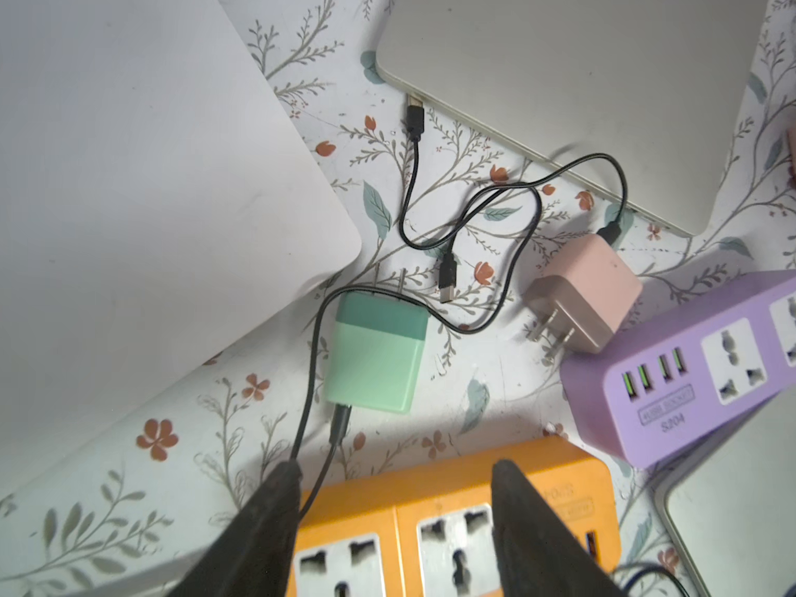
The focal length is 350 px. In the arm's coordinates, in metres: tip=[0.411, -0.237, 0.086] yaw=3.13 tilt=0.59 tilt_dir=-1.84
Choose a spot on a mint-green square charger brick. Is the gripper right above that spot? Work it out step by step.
Mint-green square charger brick: at (375, 366)
Spot straight below the gripper: (377, 410)
Gap right in the image ≈ -0.002 m
Gap up in the image ≈ 0.022 m
Image right, in the arm's axes = (cos(yaw), sin(yaw)) = (cos(3.13), sin(3.13)) = (-1.000, 0.012)
Image up, in the arm's axes = (-sin(yaw), cos(yaw)) = (-0.012, -1.000)
Move = gap right · image right + gap up · image up = -0.002 · (-1.000, 0.012) + 0.022 · (-0.012, -1.000) = (0.002, -0.022) m
Goal = tip + move = (0.411, -0.237) + (0.002, -0.022) = (0.413, -0.259) m
Length of the move = √(0.002² + (-0.022)²) = 0.022 m
Lined up (within 0.02 m)? 0.022 ≥ 0.02, so no
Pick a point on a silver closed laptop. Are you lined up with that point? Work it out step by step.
Silver closed laptop: at (578, 53)
Spot straight below the gripper: (377, 410)
Gap right in the image ≈ 0.104 m
Gap up in the image ≈ 0.171 m
Image right, in the arm's axes = (cos(yaw), sin(yaw)) = (cos(3.13), sin(3.13)) = (-1.000, 0.012)
Image up, in the arm's axes = (-sin(yaw), cos(yaw)) = (-0.012, -1.000)
Move = gap right · image right + gap up · image up = 0.104 · (-1.000, 0.012) + 0.171 · (-0.012, -1.000) = (-0.106, -0.170) m
Goal = tip + move = (0.411, -0.237) + (-0.106, -0.170) = (0.305, -0.407) m
Length of the move = √((-0.106)² + (-0.170)²) = 0.200 m
Lined up (within 0.02 m)? 0.200 ≥ 0.02, so no
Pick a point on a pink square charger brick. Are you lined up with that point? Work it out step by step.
Pink square charger brick: at (583, 296)
Spot straight below the gripper: (377, 410)
Gap right in the image ≈ 0.099 m
Gap up in the image ≈ 0.051 m
Image right, in the arm's axes = (cos(yaw), sin(yaw)) = (cos(3.13), sin(3.13)) = (-1.000, 0.012)
Image up, in the arm's axes = (-sin(yaw), cos(yaw)) = (-0.012, -1.000)
Move = gap right · image right + gap up · image up = 0.099 · (-1.000, 0.012) + 0.051 · (-0.012, -1.000) = (-0.100, -0.050) m
Goal = tip + move = (0.411, -0.237) + (-0.100, -0.050) = (0.311, -0.287) m
Length of the move = √((-0.100)² + (-0.050)²) = 0.112 m
Lined up (within 0.02 m)? 0.112 ≥ 0.02, so no
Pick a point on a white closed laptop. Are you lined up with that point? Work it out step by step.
White closed laptop: at (89, 160)
Spot straight below the gripper: (377, 410)
Gap right in the image ≈ -0.118 m
Gap up in the image ≈ 0.102 m
Image right, in the arm's axes = (cos(yaw), sin(yaw)) = (cos(3.13), sin(3.13)) = (-1.000, 0.012)
Image up, in the arm's axes = (-sin(yaw), cos(yaw)) = (-0.012, -1.000)
Move = gap right · image right + gap up · image up = -0.118 · (-1.000, 0.012) + 0.102 · (-0.012, -1.000) = (0.117, -0.103) m
Goal = tip + move = (0.411, -0.237) + (0.117, -0.103) = (0.528, -0.340) m
Length of the move = √(0.117² + (-0.103)²) = 0.156 m
Lined up (within 0.02 m)? 0.156 ≥ 0.02, so no
